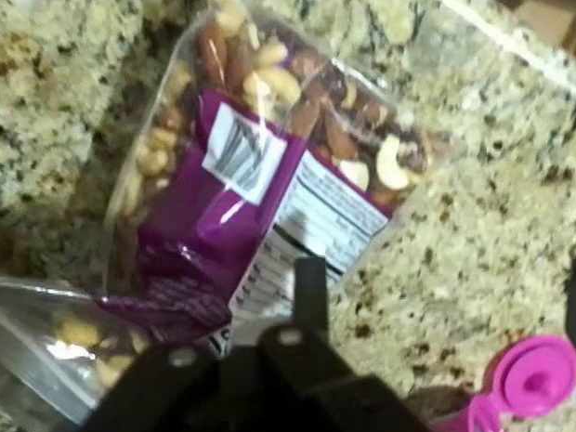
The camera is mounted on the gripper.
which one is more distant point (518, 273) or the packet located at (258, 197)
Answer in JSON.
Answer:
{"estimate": "point (518, 273)"}
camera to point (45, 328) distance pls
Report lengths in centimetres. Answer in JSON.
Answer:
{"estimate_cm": 27.4}
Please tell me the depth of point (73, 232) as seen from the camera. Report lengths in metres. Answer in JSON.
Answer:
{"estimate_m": 0.323}
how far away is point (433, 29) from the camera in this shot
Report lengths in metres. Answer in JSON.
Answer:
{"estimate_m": 0.293}
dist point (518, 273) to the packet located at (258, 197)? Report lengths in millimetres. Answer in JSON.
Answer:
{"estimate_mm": 166}
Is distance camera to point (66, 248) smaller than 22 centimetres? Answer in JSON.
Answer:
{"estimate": false}
